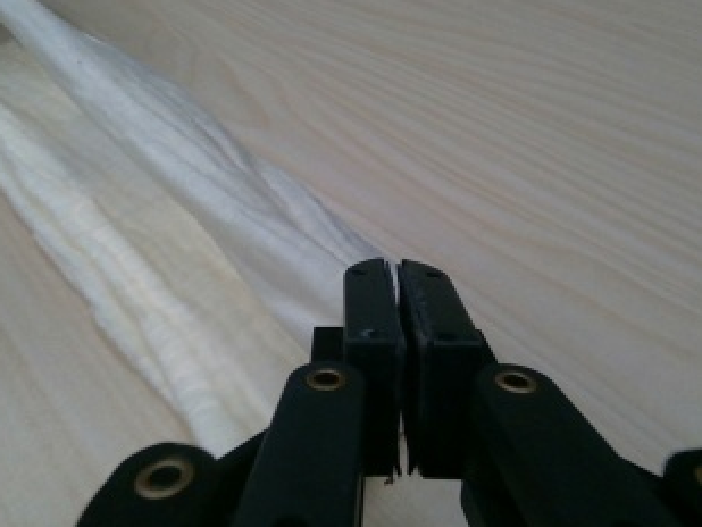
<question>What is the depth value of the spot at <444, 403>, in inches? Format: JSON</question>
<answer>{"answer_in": 2.9}</answer>
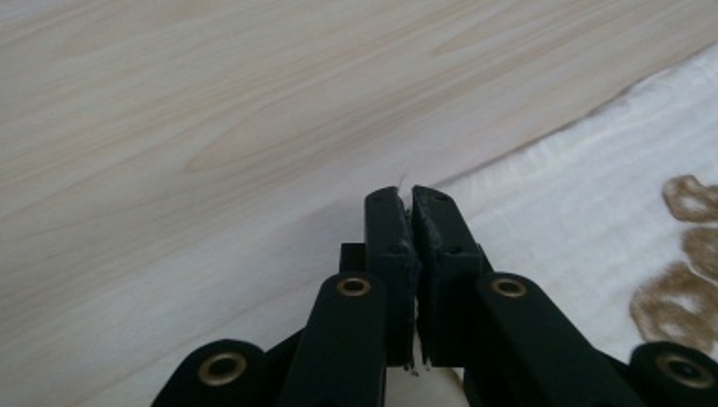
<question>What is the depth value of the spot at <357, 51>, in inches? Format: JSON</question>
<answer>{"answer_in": 6.1}</answer>
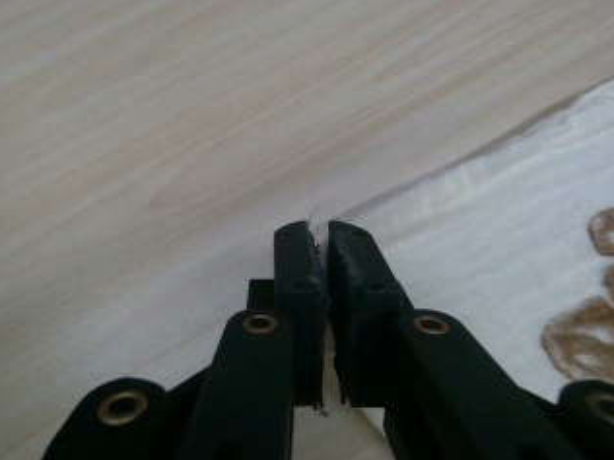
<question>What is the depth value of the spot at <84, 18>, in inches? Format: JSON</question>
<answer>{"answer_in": 7.5}</answer>
